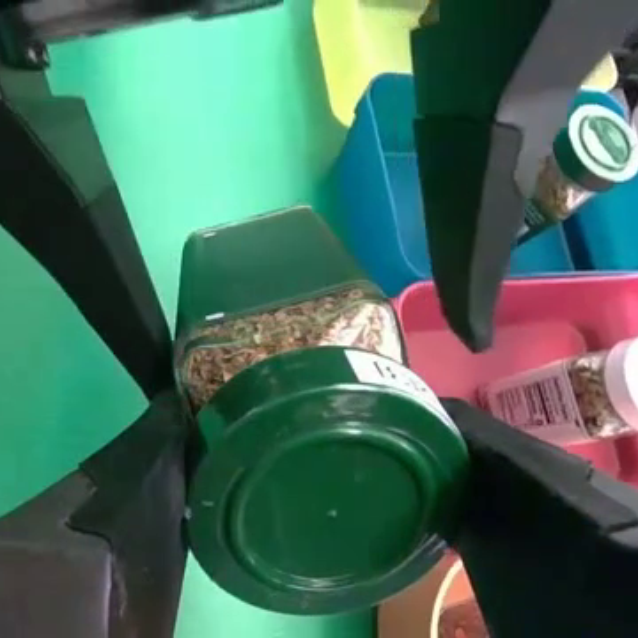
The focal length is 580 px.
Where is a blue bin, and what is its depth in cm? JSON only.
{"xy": [612, 240], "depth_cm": 37.5}
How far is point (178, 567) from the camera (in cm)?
9.2
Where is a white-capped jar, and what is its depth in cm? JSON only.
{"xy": [622, 390], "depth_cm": 25.9}
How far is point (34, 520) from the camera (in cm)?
6.3
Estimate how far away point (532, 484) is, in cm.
7.1
